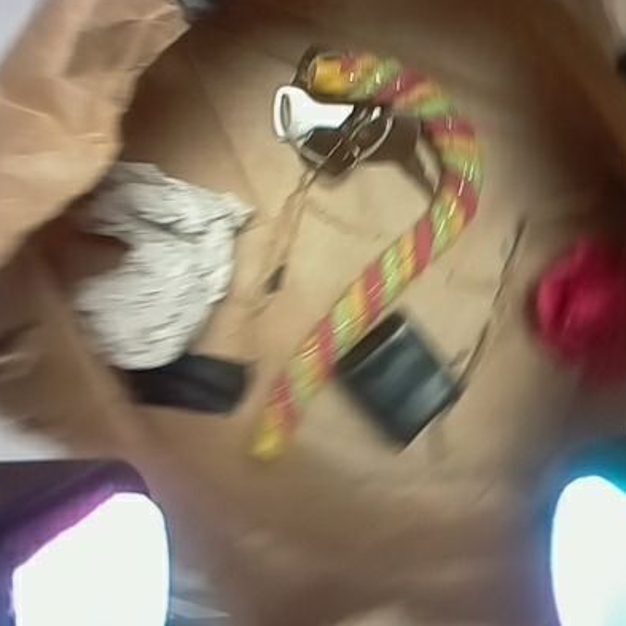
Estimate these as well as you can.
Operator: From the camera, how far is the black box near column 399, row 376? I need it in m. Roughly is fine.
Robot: 0.23 m
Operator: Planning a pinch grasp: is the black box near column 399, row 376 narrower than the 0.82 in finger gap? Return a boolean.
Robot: false
